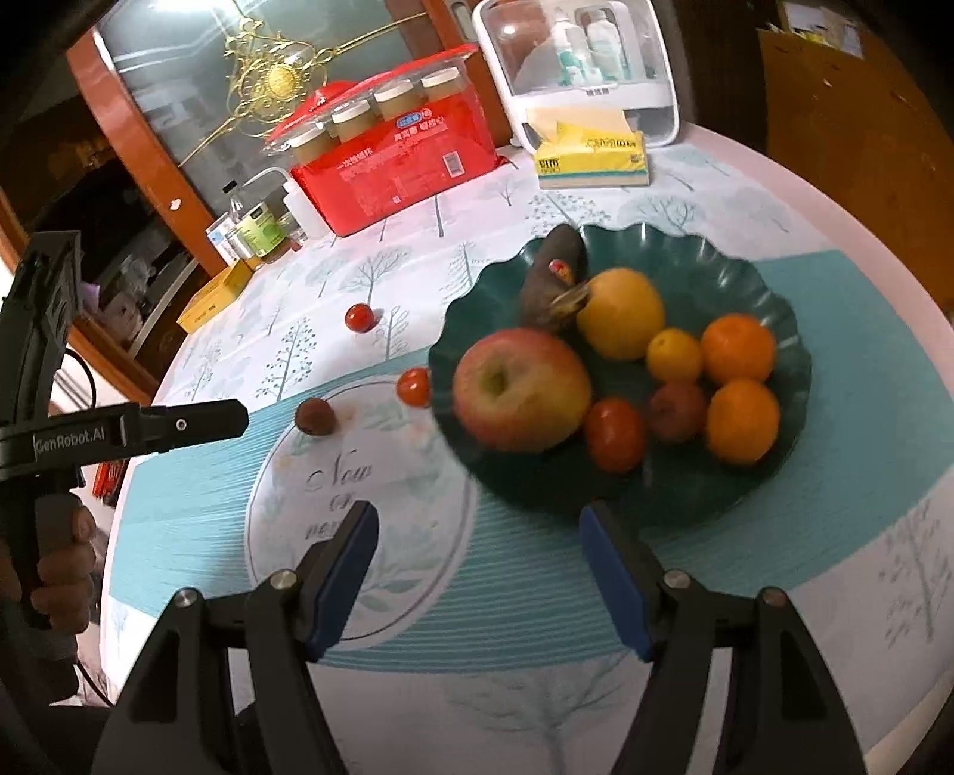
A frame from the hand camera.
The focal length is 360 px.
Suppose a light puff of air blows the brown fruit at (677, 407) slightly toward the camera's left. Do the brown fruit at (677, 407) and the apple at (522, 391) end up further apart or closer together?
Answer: closer together
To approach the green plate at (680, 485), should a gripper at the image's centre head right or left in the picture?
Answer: right
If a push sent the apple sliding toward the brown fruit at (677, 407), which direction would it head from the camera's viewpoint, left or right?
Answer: right
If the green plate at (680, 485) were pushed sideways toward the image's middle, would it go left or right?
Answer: left
